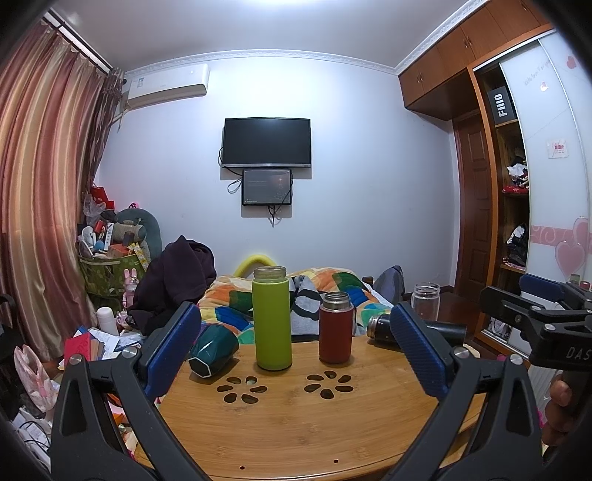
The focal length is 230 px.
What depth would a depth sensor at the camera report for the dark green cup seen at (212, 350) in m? 0.32
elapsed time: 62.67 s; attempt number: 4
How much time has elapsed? The elapsed time is 62.67 s.
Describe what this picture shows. A room with several bottles and cups on a wooden table, a colourful quilt behind it, a screen on the wall, and gripper jaws in the foreground.
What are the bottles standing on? They are standing on a wooden table.
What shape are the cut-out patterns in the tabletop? Flower-like, with separate petals
